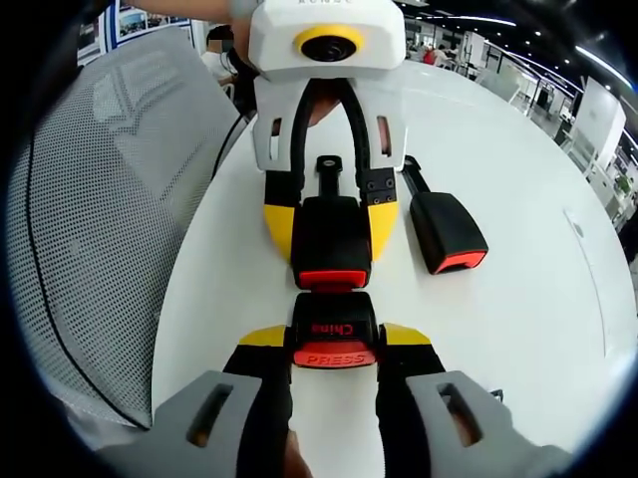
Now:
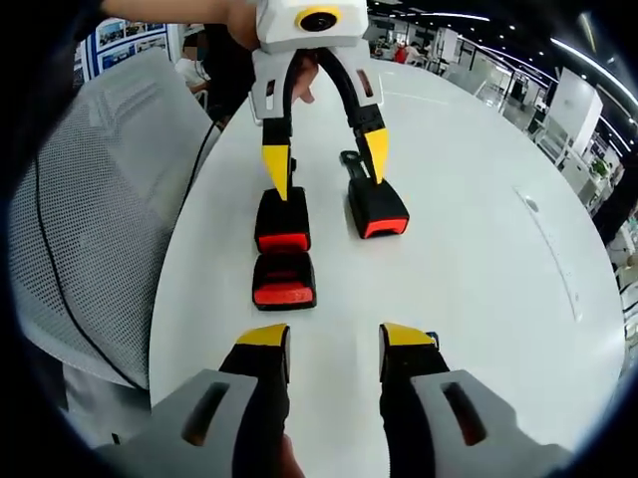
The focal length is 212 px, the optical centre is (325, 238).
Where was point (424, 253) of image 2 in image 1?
[491, 291]
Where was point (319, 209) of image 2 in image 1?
hidden
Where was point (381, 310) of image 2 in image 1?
[447, 364]
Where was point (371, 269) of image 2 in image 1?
[439, 314]
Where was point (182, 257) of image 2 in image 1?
[195, 281]
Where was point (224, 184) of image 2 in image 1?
[252, 188]
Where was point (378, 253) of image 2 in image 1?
[446, 292]
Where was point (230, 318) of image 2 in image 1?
hidden
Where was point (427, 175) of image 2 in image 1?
[486, 194]
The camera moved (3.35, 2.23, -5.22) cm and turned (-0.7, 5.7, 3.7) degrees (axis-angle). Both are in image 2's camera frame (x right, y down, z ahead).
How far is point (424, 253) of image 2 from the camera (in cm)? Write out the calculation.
In image 1: (491, 291)
Lens distortion: too large to triangulate
Depth by eye ≈ 21.7 cm
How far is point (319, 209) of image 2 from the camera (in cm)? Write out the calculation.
In image 1: hidden, so can't triangulate
Depth by eye ≈ 24.6 cm
